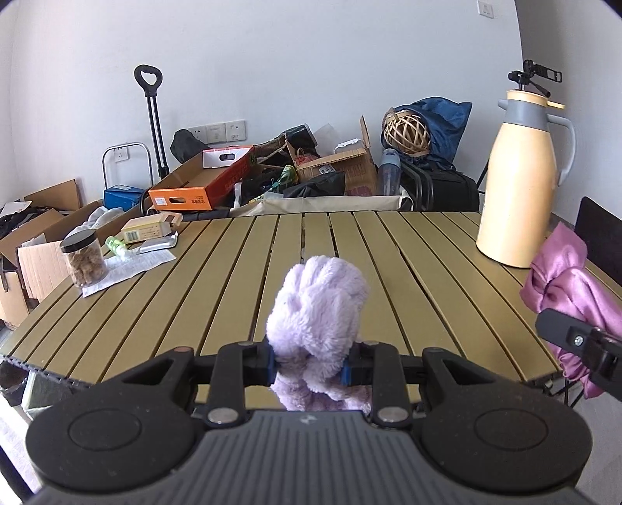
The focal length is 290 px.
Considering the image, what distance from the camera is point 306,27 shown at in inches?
36.92

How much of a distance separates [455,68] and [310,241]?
3.809 feet

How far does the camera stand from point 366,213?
0.712 metres

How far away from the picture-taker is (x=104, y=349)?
1.006ft

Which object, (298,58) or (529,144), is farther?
(298,58)

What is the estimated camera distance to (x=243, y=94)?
107.4cm

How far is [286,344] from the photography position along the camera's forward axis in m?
0.109

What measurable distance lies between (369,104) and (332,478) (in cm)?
129.3

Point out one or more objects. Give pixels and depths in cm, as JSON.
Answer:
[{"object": "small green tube", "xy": [116, 246], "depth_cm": 56.7}, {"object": "slatted olive table", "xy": [218, 280], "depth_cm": 45.9}, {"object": "pale yellow carton", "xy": [150, 229], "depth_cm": 62.3}, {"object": "yellow thermos jug", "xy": [523, 183], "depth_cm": 37.7}, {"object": "fluffy lilac cloth", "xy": [317, 307], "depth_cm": 11.1}, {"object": "black lid", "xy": [77, 241], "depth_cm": 42.6}]

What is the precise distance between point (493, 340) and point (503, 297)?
110mm

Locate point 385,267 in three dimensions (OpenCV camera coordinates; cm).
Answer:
(12.7, 1.2, 47.6)

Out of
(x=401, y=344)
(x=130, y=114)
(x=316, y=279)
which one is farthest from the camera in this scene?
(x=130, y=114)

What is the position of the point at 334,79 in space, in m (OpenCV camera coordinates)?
(0.104, -0.761, 1.049)

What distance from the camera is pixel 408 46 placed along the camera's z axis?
967 mm

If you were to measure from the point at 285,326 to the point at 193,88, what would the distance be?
131.7 cm

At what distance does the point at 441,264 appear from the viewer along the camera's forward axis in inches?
18.38

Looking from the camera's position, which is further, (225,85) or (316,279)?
(225,85)

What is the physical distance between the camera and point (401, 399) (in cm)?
6.5
